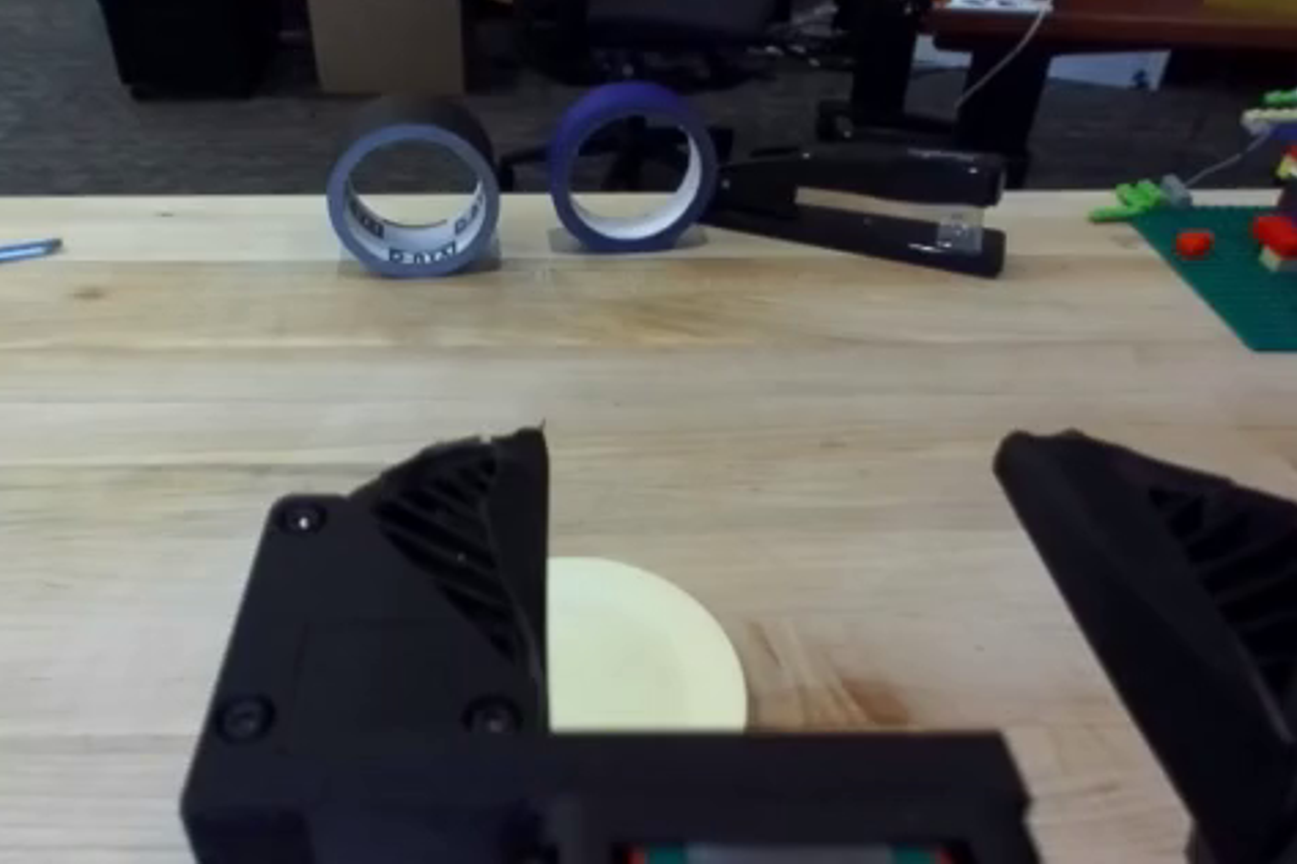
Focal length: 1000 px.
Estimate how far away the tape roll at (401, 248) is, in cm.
55.6
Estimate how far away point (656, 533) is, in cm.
40.8
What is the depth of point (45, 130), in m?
2.81
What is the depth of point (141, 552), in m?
0.40
